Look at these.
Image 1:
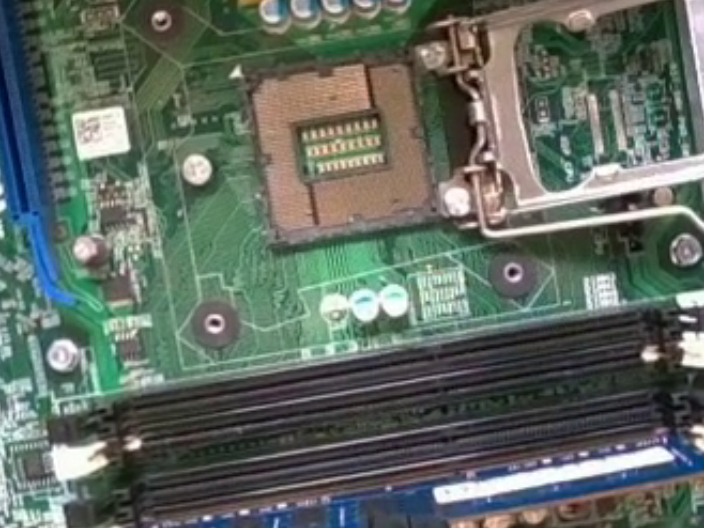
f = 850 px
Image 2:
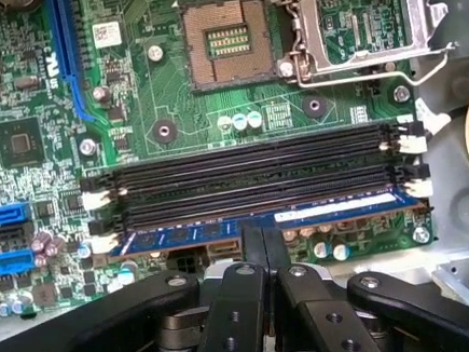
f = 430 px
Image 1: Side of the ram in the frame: right.
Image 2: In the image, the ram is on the right.
